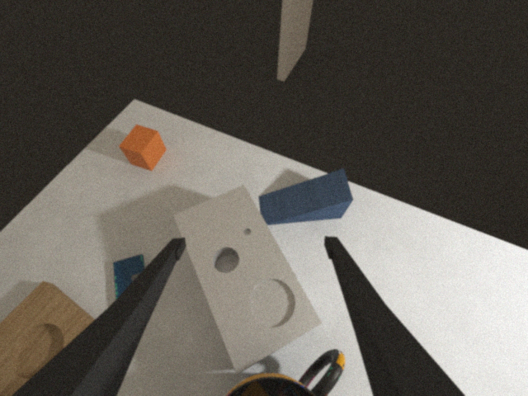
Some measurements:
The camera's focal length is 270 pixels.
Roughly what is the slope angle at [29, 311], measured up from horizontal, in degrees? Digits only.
0

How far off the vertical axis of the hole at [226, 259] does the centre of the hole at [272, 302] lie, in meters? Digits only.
0.063

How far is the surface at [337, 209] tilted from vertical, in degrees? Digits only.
0

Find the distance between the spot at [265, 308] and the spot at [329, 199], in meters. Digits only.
0.156

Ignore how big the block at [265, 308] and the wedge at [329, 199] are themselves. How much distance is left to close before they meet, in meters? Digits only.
0.007

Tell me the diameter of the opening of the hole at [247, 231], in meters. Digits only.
0.008

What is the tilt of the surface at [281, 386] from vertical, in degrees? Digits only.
90

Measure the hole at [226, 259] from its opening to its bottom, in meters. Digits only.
0.026

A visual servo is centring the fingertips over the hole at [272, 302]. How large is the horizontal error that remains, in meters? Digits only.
0.024

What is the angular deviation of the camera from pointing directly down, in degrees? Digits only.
29

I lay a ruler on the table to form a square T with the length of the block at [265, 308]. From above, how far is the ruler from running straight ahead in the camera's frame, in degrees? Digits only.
62

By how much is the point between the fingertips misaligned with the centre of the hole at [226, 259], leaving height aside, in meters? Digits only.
0.040

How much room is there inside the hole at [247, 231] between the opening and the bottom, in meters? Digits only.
0.005

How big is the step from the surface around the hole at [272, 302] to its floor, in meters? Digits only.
0.004

